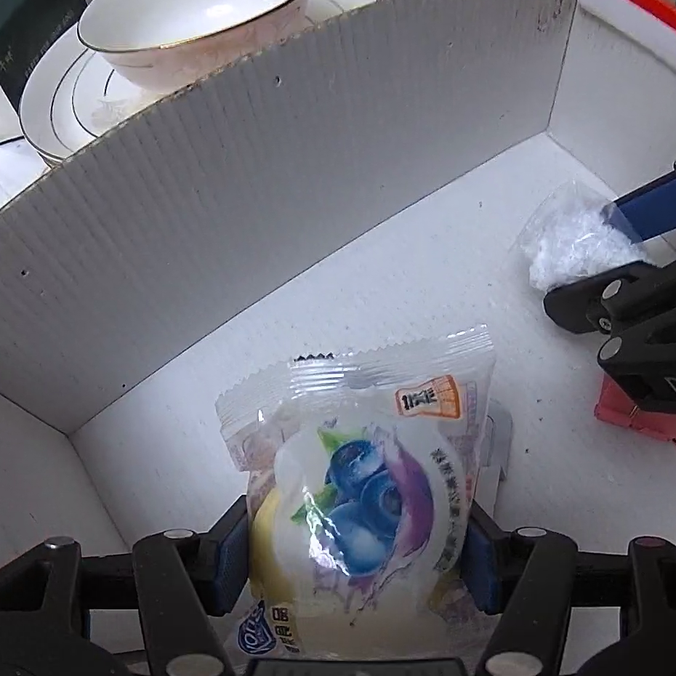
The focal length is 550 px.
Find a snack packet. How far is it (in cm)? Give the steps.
Pixel: (359, 449)
Opposite edges: (248, 508), (473, 489)
Apparent span = √((473 − 248)² + (508 − 489)²) = 226 px
Physical span ≈ 5.3 cm
Distance = focal length × physical span ÷ apparent span = 550 × 5.3 ÷ 226 = 12.9 cm
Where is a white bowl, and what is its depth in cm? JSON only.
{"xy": [185, 12], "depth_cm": 22.3}
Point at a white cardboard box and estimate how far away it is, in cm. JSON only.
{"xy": [347, 186], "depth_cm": 20.1}
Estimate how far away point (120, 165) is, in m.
0.133
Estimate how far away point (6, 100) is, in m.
0.259
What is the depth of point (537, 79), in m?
0.214
